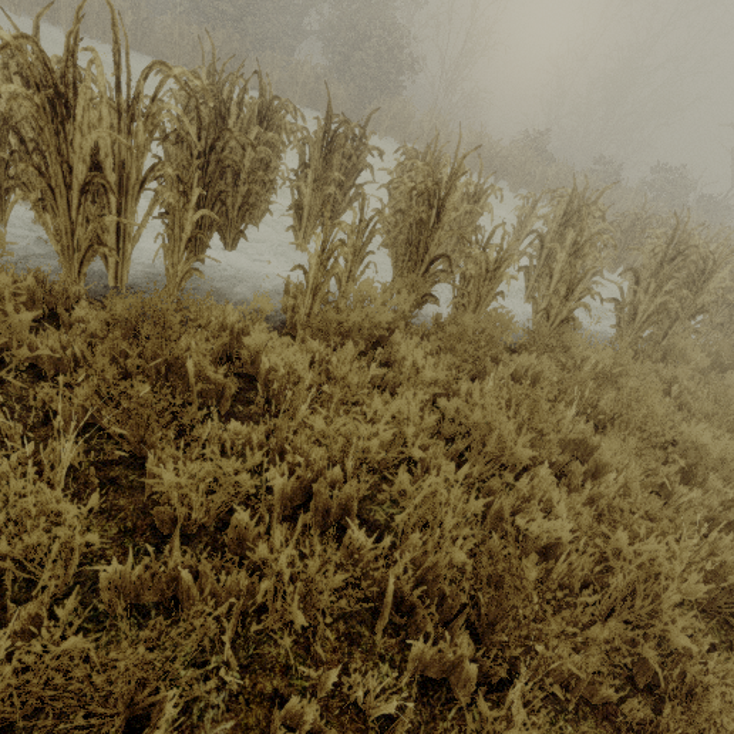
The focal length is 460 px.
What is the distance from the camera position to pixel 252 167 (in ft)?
18.5

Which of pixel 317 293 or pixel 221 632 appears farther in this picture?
pixel 317 293

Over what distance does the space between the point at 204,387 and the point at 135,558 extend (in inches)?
43.3

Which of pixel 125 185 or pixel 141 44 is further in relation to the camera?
pixel 141 44

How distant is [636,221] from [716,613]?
34.3 feet

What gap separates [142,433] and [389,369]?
6.57 ft

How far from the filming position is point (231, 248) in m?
5.44

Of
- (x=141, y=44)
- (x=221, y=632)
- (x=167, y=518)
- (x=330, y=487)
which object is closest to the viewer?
(x=221, y=632)

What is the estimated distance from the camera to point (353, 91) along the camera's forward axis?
21618mm

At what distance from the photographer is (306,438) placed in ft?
8.85

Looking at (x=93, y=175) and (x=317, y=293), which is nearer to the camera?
(x=93, y=175)

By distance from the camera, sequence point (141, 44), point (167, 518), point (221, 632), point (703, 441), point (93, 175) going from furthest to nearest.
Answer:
point (141, 44), point (703, 441), point (93, 175), point (167, 518), point (221, 632)

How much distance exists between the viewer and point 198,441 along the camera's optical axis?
2798mm

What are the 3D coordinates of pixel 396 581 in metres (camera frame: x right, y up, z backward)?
(0.15, -1.04, -2.21)

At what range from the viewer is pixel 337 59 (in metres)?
21.3

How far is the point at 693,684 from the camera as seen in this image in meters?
2.24

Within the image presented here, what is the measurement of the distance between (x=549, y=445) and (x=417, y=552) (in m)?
1.76

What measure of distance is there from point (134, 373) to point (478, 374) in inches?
124

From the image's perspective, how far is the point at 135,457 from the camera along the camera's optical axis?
2.73 m

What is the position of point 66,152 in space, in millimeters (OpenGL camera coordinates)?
(-2039, 1462, -3255)

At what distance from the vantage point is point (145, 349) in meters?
2.88

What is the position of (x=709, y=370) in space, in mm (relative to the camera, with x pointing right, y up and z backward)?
(5371, -54, -6780)

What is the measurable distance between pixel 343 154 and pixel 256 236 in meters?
1.64
